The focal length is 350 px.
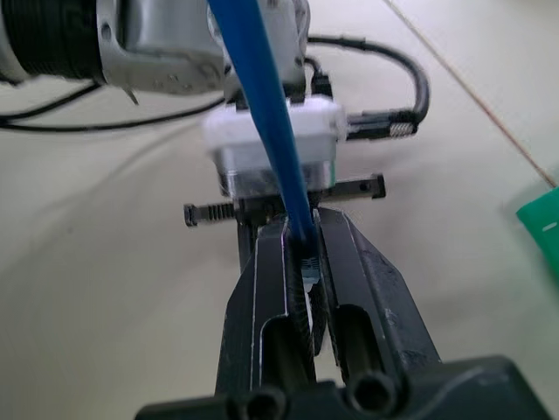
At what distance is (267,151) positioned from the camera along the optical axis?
6.5 centimetres

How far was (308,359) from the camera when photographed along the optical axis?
64 mm

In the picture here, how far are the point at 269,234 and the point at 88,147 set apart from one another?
0.229m

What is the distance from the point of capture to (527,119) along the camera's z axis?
0.818 feet

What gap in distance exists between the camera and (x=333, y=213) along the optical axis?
88 mm

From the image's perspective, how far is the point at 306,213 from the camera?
7.6cm

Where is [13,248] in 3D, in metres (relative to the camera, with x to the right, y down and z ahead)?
(-0.178, 0.026, 0.232)

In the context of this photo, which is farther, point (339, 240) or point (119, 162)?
point (119, 162)

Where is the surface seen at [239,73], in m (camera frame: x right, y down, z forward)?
(-0.006, -0.022, 0.057)

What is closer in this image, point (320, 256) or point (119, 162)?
point (320, 256)

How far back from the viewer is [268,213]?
5.72 inches

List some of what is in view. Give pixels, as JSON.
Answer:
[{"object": "cable", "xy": [266, 115]}]

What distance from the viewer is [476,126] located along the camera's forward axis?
24.6 cm

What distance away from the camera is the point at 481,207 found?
8.43 inches

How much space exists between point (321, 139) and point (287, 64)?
0.185 feet

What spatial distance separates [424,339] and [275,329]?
1.03 inches

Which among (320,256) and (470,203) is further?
(470,203)
